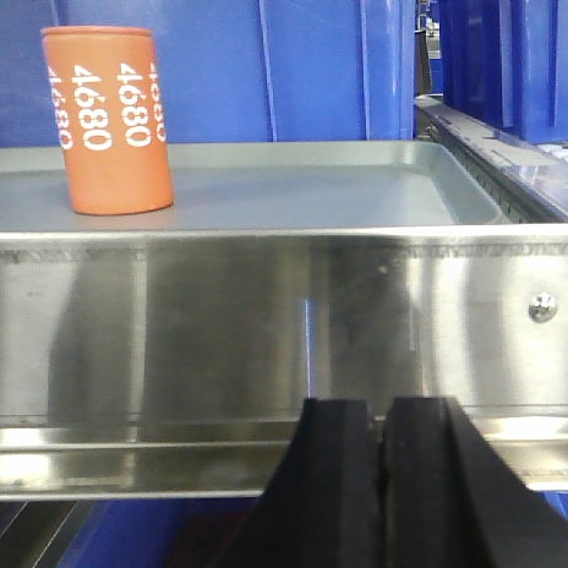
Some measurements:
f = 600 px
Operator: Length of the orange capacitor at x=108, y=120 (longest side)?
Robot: 8.3 centimetres
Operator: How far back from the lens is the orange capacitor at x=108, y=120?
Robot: 27.3 centimetres
